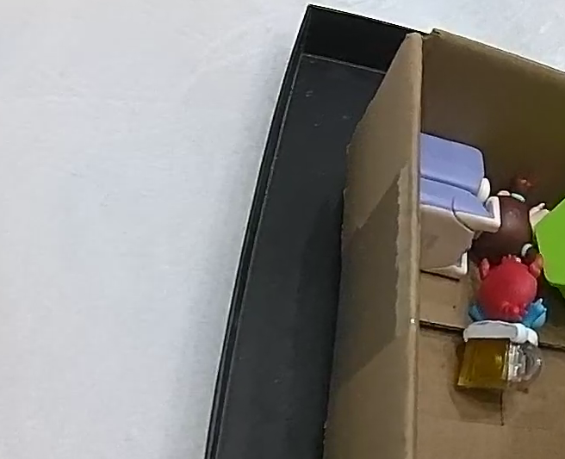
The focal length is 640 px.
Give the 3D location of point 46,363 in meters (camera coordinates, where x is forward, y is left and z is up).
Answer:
(0.249, 0.099, -0.051)

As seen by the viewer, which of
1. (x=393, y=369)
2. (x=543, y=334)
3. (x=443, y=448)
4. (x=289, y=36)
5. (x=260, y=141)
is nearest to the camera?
(x=393, y=369)

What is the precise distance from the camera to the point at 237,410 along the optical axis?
252mm

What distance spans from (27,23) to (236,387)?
25.0cm

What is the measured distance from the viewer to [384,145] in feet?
0.759

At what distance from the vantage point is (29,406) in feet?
0.783

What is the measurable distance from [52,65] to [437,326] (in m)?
0.248

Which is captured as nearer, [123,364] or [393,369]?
[393,369]

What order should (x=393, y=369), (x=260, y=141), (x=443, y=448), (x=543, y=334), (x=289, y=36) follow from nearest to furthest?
(x=393, y=369), (x=443, y=448), (x=543, y=334), (x=260, y=141), (x=289, y=36)

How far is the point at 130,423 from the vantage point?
0.243 m

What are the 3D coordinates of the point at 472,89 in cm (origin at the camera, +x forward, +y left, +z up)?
(26.4, -7.9, 6.2)

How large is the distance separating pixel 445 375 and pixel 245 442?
0.094 metres

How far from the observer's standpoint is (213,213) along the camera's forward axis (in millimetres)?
301

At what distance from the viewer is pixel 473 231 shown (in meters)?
0.267

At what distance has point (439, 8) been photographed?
42.4 cm

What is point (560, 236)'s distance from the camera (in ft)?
0.886

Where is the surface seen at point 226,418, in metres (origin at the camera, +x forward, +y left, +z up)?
(0.249, 0.024, -0.074)

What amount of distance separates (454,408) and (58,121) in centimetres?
23.9

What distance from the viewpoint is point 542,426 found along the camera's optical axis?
10.41 inches

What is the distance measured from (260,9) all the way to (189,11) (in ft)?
0.145

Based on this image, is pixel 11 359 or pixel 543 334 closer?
pixel 11 359

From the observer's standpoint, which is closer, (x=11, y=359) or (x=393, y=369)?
(x=393, y=369)

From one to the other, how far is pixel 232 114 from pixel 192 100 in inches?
0.92
